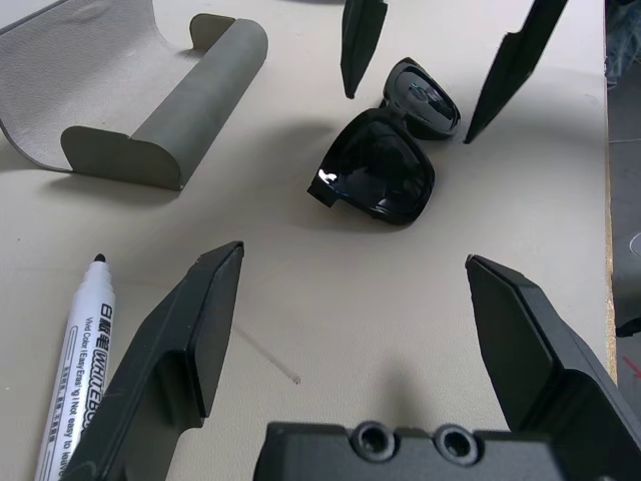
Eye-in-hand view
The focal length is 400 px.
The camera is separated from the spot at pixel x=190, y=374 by 8.1 centimetres.
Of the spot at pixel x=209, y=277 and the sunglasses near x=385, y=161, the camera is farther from the sunglasses near x=385, y=161.
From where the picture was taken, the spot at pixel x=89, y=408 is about 11.4 centimetres away.
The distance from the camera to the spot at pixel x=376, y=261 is 17.2 centimetres.
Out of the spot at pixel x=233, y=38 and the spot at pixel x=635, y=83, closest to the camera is the spot at pixel x=233, y=38.
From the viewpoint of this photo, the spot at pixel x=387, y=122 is 20.1 centimetres away.
